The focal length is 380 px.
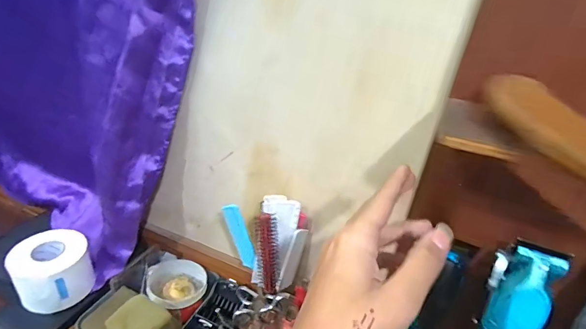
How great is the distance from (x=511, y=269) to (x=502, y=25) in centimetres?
22.1

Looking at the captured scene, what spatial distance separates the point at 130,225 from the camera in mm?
512

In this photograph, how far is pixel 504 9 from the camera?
12.16 inches

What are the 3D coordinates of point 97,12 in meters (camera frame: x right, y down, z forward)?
(-0.213, -0.163, 0.411)

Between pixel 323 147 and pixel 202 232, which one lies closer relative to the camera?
pixel 323 147

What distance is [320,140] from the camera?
1.417 feet

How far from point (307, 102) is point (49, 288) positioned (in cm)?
40.8

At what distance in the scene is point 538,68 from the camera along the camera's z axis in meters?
0.31

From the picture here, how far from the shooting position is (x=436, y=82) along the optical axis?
0.36m

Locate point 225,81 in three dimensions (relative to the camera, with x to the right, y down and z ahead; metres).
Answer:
(-0.079, -0.095, 0.440)

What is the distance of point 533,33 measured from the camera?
30.8 cm

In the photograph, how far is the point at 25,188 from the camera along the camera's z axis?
0.69 m

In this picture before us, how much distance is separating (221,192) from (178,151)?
0.09m

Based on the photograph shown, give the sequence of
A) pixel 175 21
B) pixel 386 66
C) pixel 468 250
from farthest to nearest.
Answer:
1. pixel 175 21
2. pixel 386 66
3. pixel 468 250

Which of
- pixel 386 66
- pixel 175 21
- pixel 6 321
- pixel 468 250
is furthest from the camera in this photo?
pixel 6 321

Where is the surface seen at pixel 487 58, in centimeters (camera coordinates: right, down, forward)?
(15.9, -8.7, 32.5)

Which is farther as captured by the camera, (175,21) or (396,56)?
(175,21)

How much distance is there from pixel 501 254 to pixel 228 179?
327mm

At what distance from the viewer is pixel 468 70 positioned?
33.4cm

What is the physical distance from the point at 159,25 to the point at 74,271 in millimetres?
338

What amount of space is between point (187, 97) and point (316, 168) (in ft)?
0.61

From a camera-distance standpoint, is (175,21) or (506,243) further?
(175,21)

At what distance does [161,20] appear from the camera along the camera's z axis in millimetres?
428
